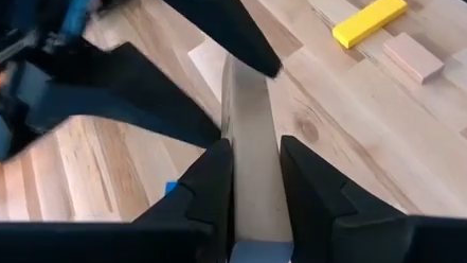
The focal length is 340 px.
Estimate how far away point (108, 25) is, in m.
0.59
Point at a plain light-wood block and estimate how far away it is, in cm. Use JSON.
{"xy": [413, 57], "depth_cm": 38.2}
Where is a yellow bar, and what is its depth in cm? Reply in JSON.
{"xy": [387, 7], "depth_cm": 42.5}
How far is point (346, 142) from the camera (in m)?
0.37
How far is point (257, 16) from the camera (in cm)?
49.9
